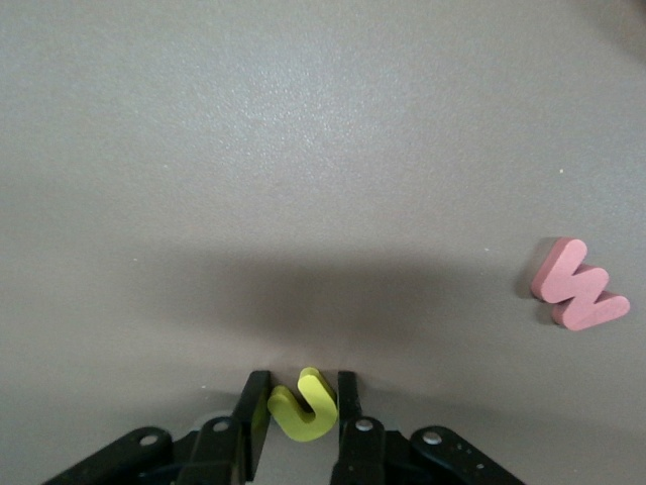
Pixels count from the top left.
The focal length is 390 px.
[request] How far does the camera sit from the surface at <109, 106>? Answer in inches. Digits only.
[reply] 5.6
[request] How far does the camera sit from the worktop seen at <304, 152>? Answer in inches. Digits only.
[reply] 5.7
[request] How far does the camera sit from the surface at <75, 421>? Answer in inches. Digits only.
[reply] 6.2
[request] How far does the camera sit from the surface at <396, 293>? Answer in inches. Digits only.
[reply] 6.0
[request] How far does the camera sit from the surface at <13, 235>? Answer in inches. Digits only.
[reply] 5.8
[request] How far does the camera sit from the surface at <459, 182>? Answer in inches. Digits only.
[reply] 5.8
